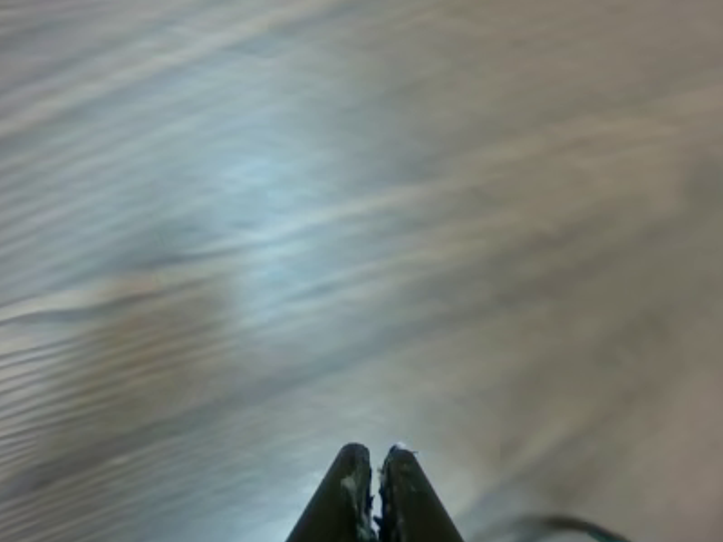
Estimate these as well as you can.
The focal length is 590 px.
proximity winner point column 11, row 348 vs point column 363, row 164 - point column 11, row 348
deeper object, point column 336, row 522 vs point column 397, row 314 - point column 397, row 314
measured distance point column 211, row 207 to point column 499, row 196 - 16 centimeters
